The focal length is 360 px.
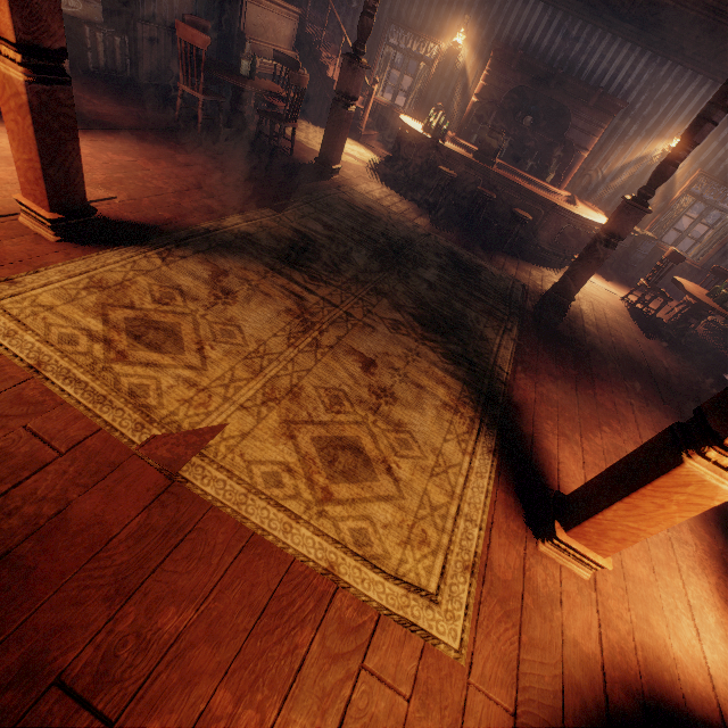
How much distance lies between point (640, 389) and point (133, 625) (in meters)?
5.59

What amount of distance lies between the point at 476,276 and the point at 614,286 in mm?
4803

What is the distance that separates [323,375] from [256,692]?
180cm

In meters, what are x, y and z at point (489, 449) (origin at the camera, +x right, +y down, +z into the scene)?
(0.98, 0.67, 2.85)

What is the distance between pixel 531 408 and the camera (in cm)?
350

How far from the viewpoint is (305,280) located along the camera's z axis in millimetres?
3625

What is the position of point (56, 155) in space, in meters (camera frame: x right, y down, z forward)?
(-2.14, -1.45, 2.54)

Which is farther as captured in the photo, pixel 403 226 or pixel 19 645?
pixel 403 226

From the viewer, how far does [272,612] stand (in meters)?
1.63

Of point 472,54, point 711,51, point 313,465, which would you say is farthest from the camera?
point 472,54

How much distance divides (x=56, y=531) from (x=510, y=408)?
10.7ft

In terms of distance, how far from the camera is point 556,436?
333 centimetres

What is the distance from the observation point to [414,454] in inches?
100

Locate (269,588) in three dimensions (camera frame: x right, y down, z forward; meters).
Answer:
(-0.44, 1.04, 1.69)

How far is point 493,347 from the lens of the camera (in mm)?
4000

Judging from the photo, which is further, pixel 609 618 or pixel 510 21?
pixel 510 21

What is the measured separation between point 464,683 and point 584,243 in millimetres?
8389

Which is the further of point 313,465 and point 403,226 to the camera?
point 403,226

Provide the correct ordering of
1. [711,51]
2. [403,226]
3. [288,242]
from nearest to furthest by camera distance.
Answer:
[288,242] → [403,226] → [711,51]

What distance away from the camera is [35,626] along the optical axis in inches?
53.0

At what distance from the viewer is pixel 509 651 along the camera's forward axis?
6.13 feet

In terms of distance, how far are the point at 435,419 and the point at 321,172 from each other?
522cm

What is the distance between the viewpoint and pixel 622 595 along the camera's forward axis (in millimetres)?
2354
